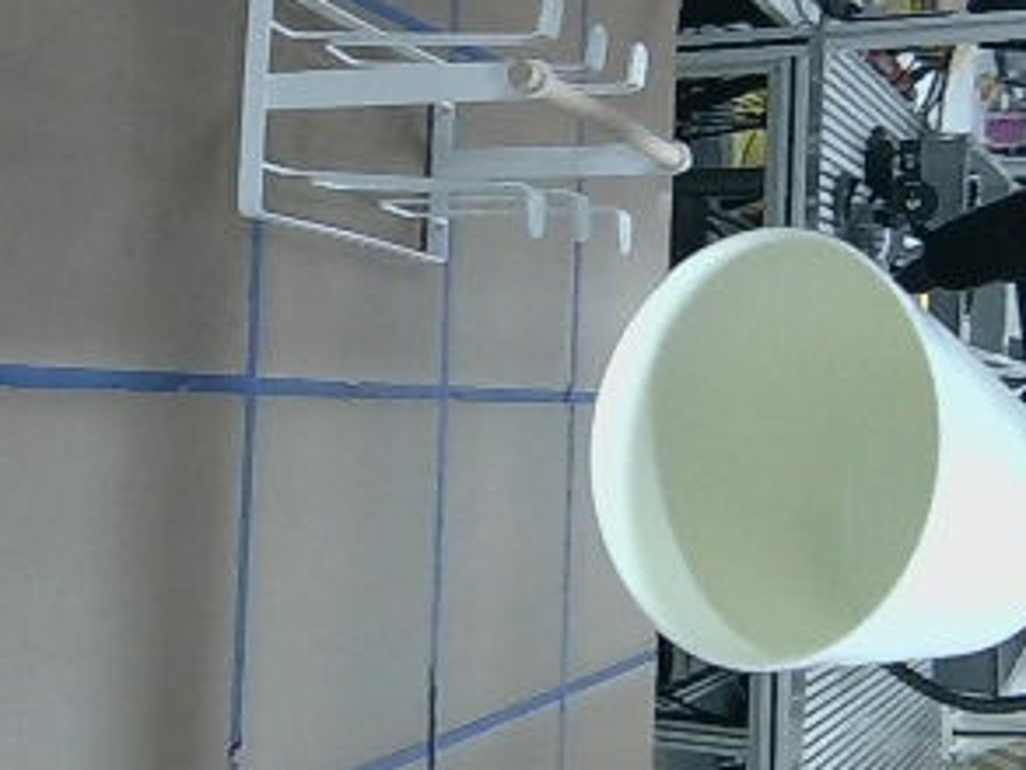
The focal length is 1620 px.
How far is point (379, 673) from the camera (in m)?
1.029
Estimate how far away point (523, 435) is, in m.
1.227
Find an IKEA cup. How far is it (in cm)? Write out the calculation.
Position in the image: (754, 558)
Endpoints: (595, 508), (1017, 402)
Apparent size = √((1017 − 595)² + (508 − 402)²) = 435 px
True size ≈ 9.9 cm
Distance from the camera = focal length × true size / apparent size = 1620 × 9.9 / 435 = 36.9 cm
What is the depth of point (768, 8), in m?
2.150
